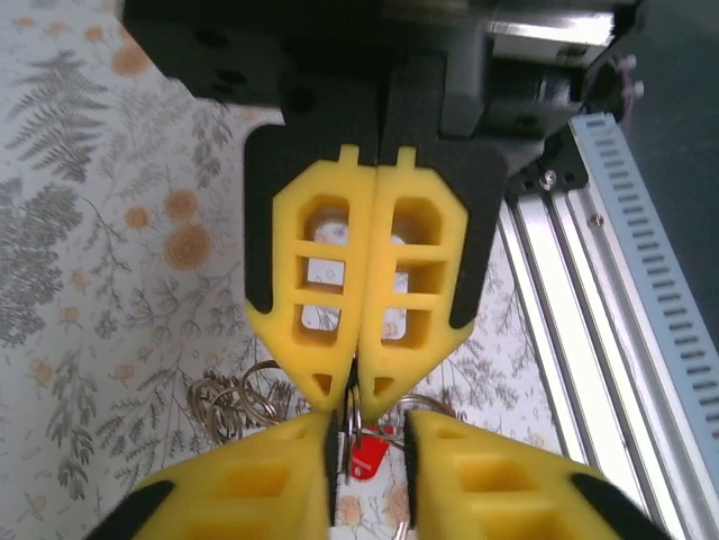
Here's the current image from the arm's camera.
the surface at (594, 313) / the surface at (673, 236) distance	9.6 centimetres.
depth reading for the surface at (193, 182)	38.1 centimetres.
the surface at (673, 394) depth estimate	31.1 centimetres.
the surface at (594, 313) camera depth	33.2 centimetres.
